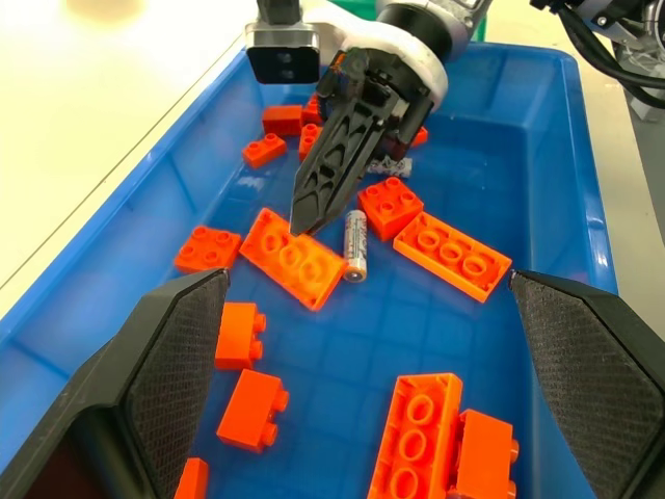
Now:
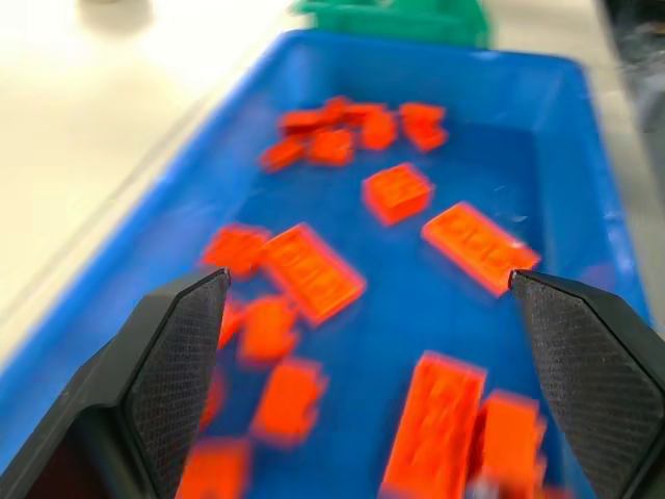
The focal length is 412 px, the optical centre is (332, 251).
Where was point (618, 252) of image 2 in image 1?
[596, 257]
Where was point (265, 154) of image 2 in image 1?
[246, 151]
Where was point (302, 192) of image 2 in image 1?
[282, 191]
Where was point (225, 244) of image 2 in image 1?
[199, 246]
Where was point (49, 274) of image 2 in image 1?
[20, 275]
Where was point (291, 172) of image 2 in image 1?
[272, 169]
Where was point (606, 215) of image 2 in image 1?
[587, 219]
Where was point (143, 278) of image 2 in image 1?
[108, 282]
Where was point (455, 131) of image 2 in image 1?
[441, 127]
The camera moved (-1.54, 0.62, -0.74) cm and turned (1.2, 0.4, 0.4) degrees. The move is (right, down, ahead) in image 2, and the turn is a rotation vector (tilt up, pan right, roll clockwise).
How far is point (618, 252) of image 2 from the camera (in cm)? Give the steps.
Match in image 1: (596, 257)
Lens distortion: small
With the camera's turn undone = (596, 257) rotated by (-1.2, -0.4, -0.4) degrees = (592, 264)
Disparity in x = 592 − 618 = -26 px
Pixels from centre = 592 − 332 = 260 px
Depth = (focal length × move right − pixels from centre × move ahead) / disparity = (412 × (-1.54) − 260 × (-0.74)) / (-26) = (-634.48 − (-192.4)) / (-26) = -442.08 / (-26) = 17.0 cm
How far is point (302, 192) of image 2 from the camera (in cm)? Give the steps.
Match in image 1: (282, 191)
Lens distortion: small
With the camera's turn undone = (282, 191) rotated by (-1.2, -0.4, -0.4) degrees = (279, 200)
Disparity in x = 279 − 302 = -23 px
Pixels from centre = 279 − 332 = -53 px
Depth = (focal length × move right − pixels from centre × move ahead) / disparity = (412 × (-1.54) − (-53) × (-0.74)) / (-23) = (-634.48 − 39.22) / (-23) = -673.7 / (-23) = 29.3 cm
